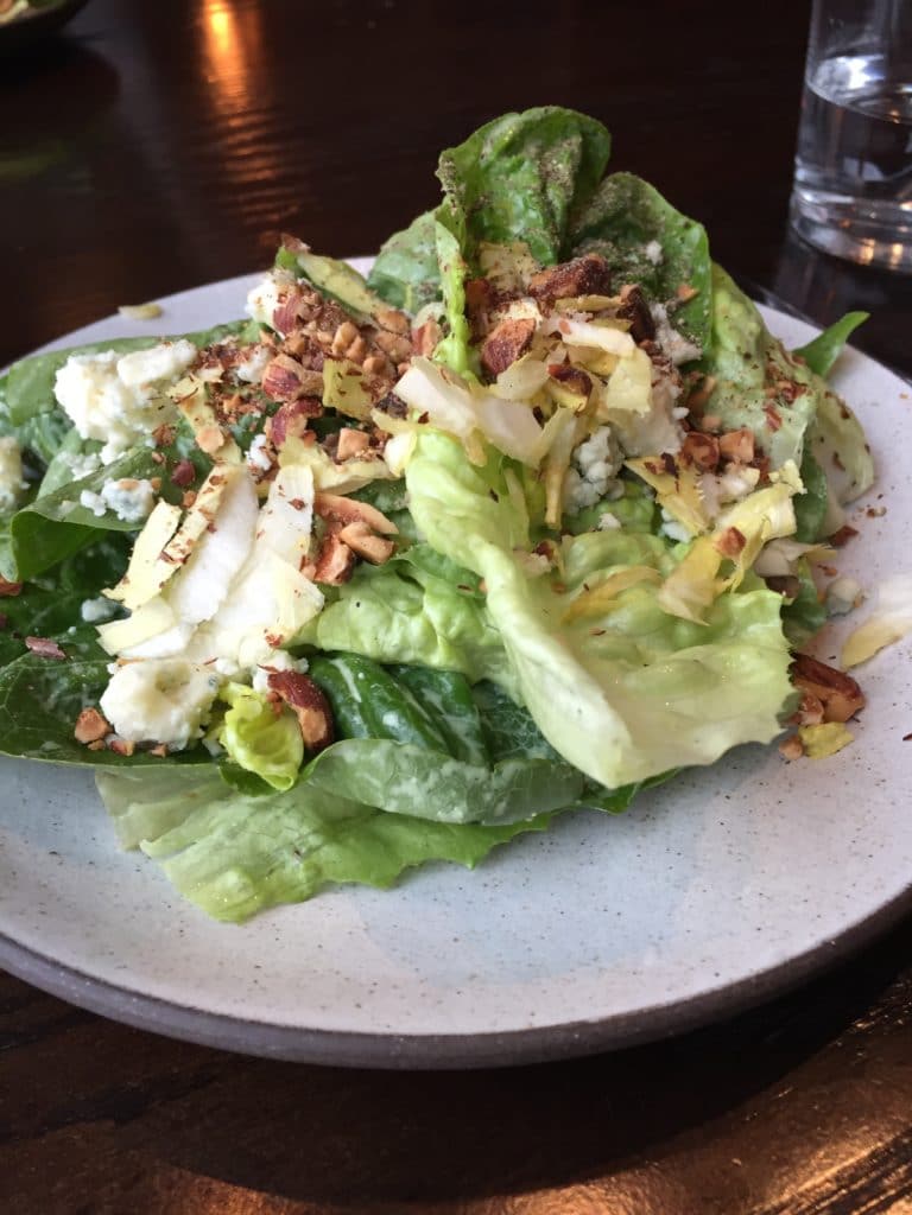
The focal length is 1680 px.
What's the length of the vector from the green lettuce leaf at 277,839 to the butter lettuce heart at 614,648?
[A] 0.14 m
[B] 0.08 m

B

Let me check the distance from the chopped pecan at 571,280 to the crumbled blue cheese at 121,393.
[A] 0.06 m
[B] 0.19 m
[C] 0.11 m

C

Guess how far the crumbled blue cheese at 121,393 is from the lens.
[A] 0.40 m
[B] 0.23 m

A

what is distance of the butter lettuce heart at 614,648 to the camera
[A] 0.36 m
[B] 0.24 m
[C] 0.15 m

A

Distance between pixel 460,618 and pixel 293,426 please
[A] 0.32 m
[B] 0.11 m
[C] 0.19 m
[D] 0.06 m

D

Length of the straight line joining pixel 350,870 and pixel 732,370?
[A] 0.06 m
[B] 0.08 m
[C] 0.12 m
[D] 0.17 m

D

